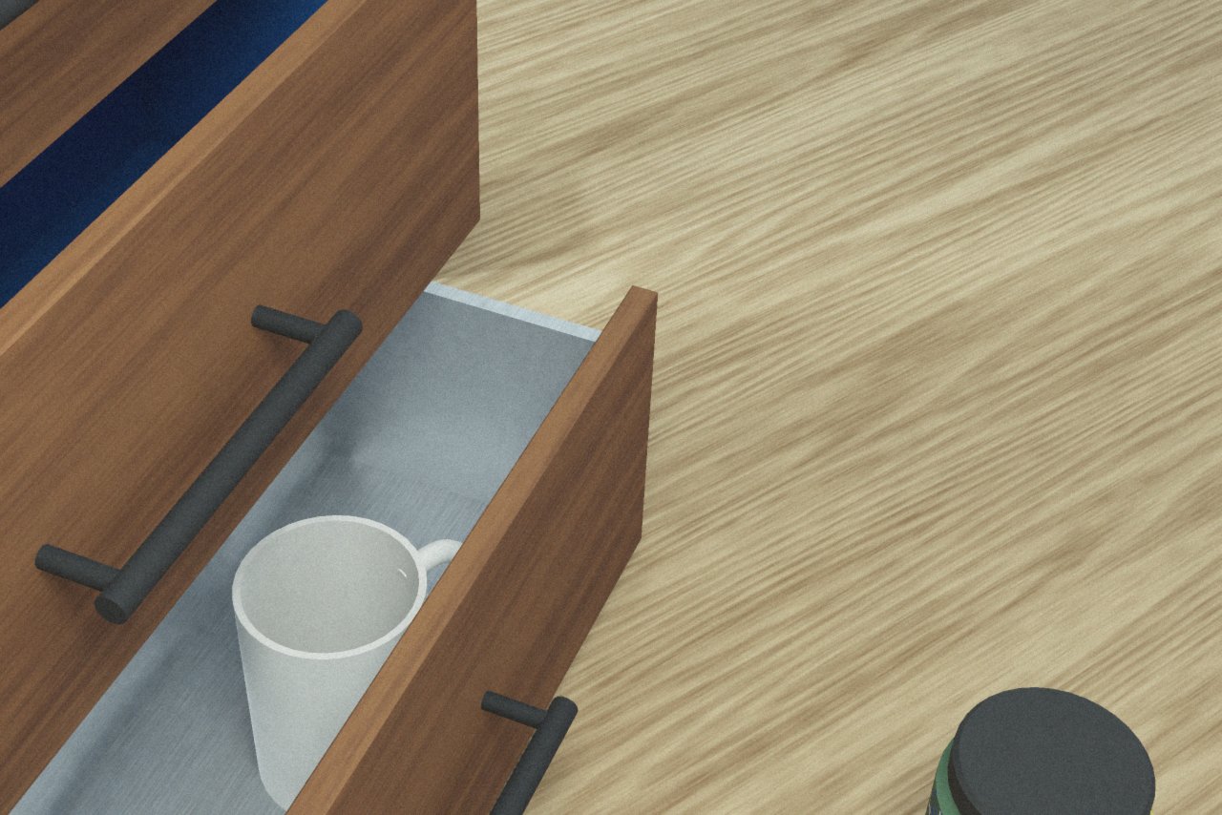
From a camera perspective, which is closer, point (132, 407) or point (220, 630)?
point (132, 407)

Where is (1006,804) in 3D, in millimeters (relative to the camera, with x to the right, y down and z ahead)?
(137, 138, 635)

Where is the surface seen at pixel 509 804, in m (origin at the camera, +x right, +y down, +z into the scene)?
(-0.038, 0.147, 0.676)

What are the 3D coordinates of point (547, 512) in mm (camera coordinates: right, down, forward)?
(-25, 42, 726)

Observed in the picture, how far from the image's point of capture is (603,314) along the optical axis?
3.387 feet

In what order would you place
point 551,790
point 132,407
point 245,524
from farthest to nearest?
point 245,524
point 551,790
point 132,407

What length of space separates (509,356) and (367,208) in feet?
0.530

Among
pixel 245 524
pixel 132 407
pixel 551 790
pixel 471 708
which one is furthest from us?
pixel 245 524

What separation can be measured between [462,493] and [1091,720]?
0.355 meters

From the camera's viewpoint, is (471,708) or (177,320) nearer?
(177,320)

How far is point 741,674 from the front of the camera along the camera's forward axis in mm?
844

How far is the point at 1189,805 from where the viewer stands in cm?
79.8

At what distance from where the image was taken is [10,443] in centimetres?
51.0

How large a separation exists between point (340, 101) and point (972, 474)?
439mm

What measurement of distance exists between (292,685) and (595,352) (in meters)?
0.182

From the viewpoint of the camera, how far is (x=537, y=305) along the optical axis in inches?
40.78

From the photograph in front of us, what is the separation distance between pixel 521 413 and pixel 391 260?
0.151 meters

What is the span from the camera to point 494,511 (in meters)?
0.687

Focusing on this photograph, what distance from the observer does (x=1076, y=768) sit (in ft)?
2.126

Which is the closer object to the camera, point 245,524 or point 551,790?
point 551,790

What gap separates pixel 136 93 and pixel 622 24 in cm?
51.5

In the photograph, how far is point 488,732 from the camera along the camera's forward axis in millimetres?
736

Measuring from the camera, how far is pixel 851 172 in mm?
1144
